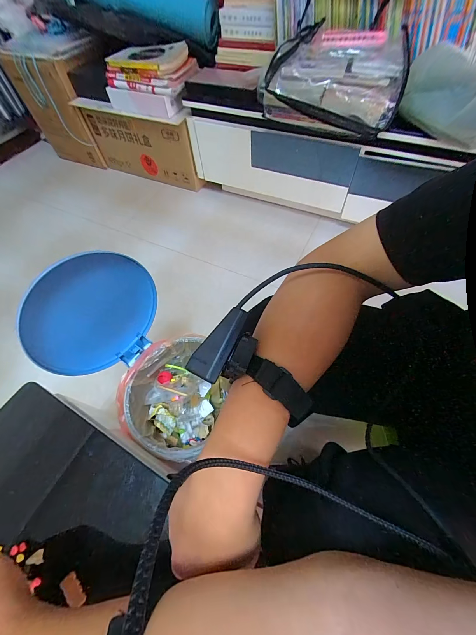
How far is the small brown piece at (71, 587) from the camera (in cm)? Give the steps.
Edges: (66, 575), (80, 607)
True span ≈ 3.7 cm
Span in pixels = √((80 − 66)² + (607 − 575)²) = 35 px
Focal length ≈ 250 px
Distance = focal length × true span ÷ span in pixels = 250 × 3.7 ÷ 35 = 26.4 cm
